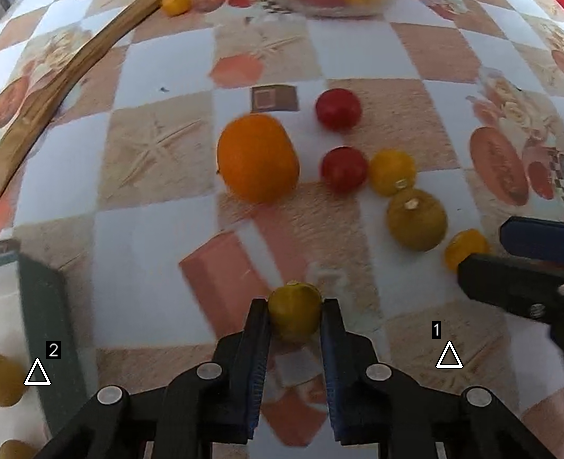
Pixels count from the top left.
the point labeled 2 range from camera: 8.7 centimeters.
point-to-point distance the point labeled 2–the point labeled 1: 16.8 centimeters.
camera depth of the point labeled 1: 12.4 centimeters.
